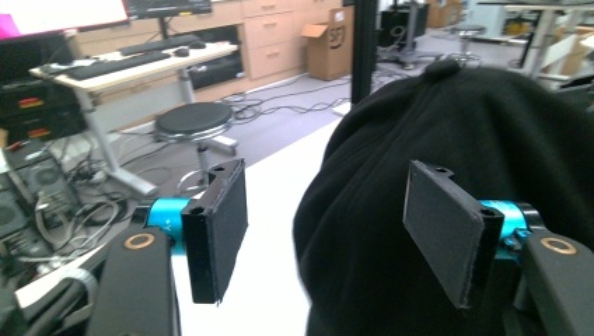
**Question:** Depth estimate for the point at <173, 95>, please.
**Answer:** about 1.9m

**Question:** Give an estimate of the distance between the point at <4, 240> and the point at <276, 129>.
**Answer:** about 1.5m

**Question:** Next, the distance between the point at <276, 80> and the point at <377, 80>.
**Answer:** about 1.0m

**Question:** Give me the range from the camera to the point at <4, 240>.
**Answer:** about 1.1m

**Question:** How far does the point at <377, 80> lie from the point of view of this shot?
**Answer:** about 3.1m

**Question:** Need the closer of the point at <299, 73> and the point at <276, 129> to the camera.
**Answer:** the point at <276, 129>

